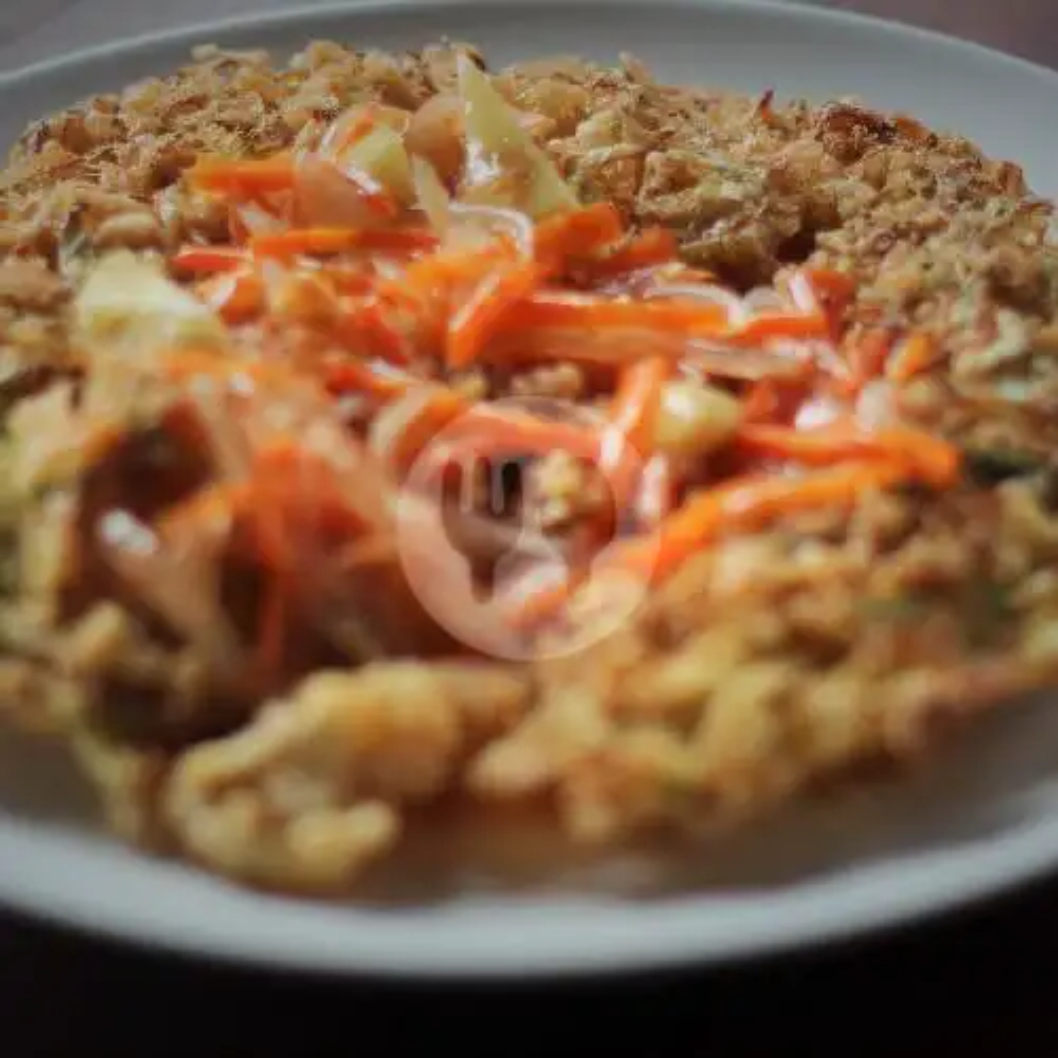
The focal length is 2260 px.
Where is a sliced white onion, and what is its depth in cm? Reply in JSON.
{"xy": [176, 580], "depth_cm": 30.8}
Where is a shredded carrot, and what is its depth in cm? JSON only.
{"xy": [716, 519], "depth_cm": 32.3}
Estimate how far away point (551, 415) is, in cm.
34.6
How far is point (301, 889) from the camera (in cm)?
29.5
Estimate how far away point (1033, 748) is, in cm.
31.5
